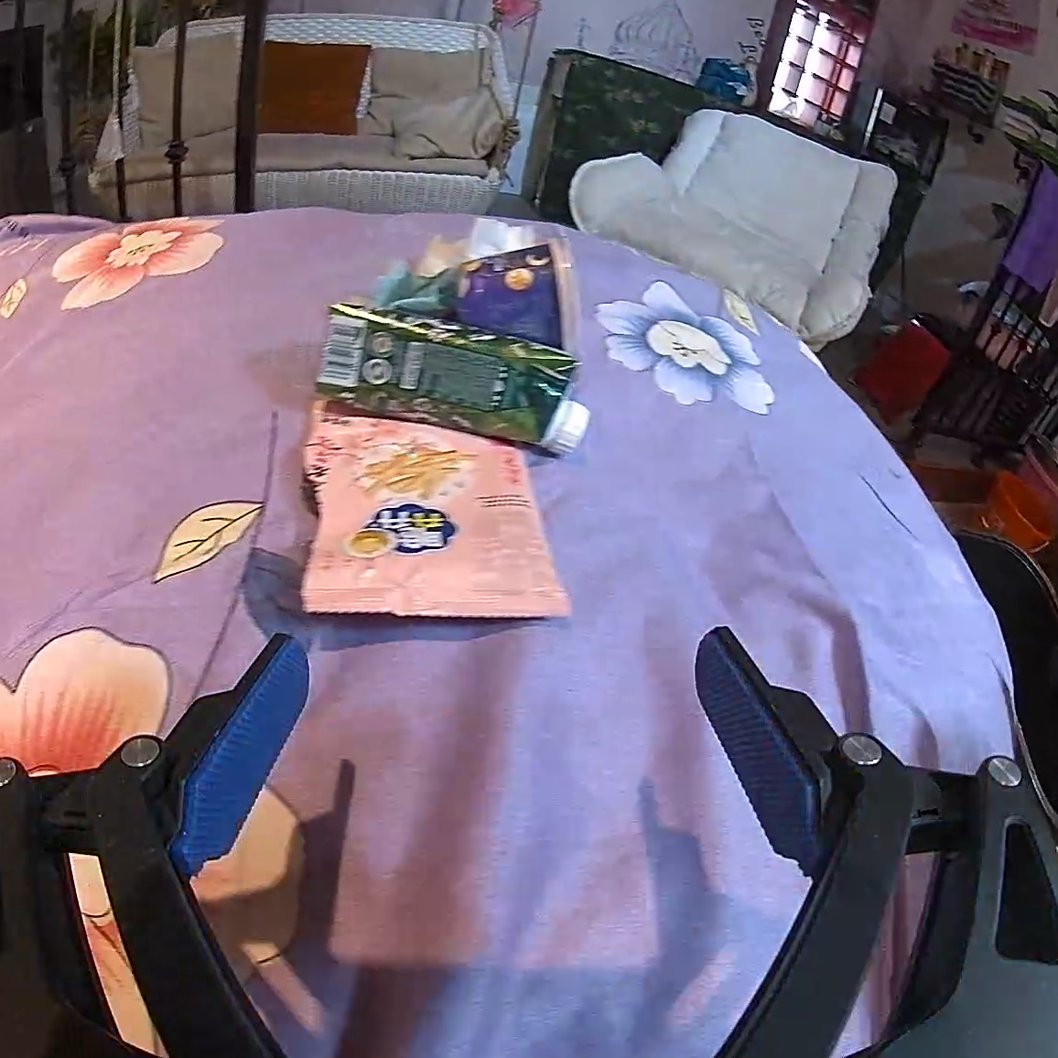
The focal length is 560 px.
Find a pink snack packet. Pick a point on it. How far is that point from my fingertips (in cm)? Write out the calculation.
Where the fingertips would meet: at (501, 631), depth ≈ 13.1 cm
Pink snack packet: at (431, 523), depth ≈ 21.4 cm
Ahead = object depth - fingertip depth = 21.4 - 13.1 = 8.3 cm
Right of the fingertips ≈ -2.7 cm
Down from the fingertips ≈ -2.0 cm
Straight-line distance = √(ahead² + right² + down²) = √(8.3² + (-2.7)² + (-2.0)²) = 9.0 cm
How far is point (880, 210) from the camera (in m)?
1.377
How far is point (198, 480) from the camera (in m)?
0.225
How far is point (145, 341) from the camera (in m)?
0.289
